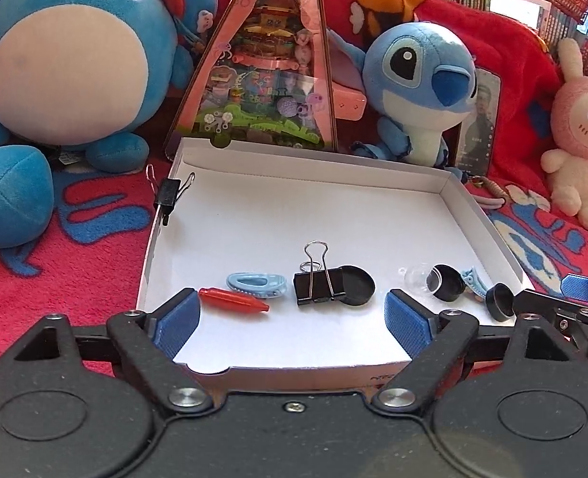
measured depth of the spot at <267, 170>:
35 centimetres
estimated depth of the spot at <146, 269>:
20 centimetres
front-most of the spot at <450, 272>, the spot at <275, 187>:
the spot at <450, 272>
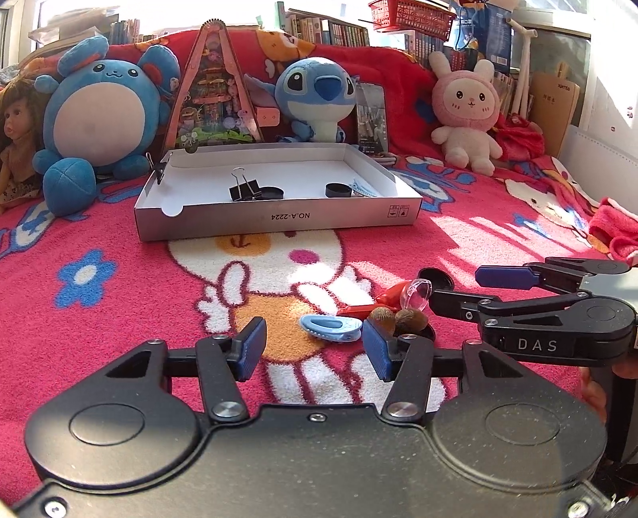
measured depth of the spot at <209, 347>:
9 centimetres
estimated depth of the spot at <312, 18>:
51 centimetres
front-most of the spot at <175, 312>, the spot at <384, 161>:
the spot at <175, 312>
